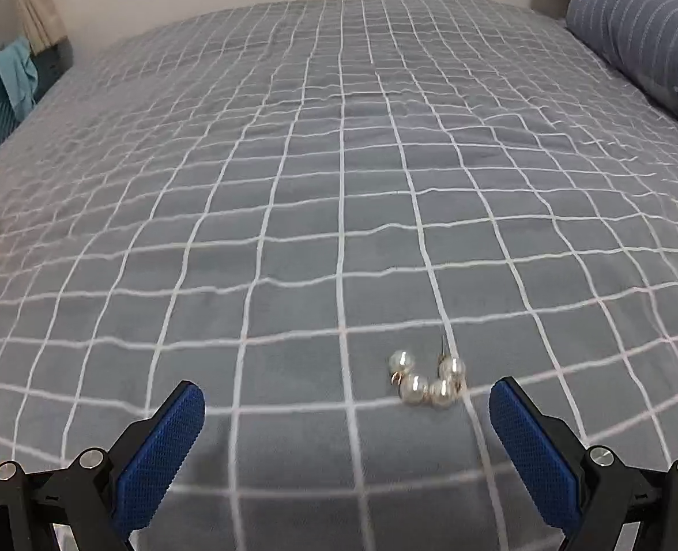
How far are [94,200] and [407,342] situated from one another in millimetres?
317

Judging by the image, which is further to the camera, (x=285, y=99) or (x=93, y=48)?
(x=93, y=48)

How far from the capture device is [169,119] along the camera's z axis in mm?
404

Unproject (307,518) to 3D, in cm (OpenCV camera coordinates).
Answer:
(-1.3, 9.1, 11.1)

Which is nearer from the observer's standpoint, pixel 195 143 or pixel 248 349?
pixel 248 349

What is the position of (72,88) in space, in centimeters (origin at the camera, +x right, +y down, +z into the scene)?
(-70.9, -50.6, 64.4)

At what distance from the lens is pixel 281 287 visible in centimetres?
18.9

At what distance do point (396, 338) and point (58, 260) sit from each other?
10.57 inches

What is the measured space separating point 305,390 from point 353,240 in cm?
9.8

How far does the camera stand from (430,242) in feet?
0.675

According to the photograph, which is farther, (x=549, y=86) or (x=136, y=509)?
(x=549, y=86)

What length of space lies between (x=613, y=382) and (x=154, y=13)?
1234 mm

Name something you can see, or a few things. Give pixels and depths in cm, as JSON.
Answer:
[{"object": "bed", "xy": [291, 153], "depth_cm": 29.5}]

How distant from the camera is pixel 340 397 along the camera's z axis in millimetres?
143

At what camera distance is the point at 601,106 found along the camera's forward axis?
39.3 centimetres

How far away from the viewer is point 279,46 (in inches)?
22.69

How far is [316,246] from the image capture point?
0.210 metres

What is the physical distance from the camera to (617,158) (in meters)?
0.286
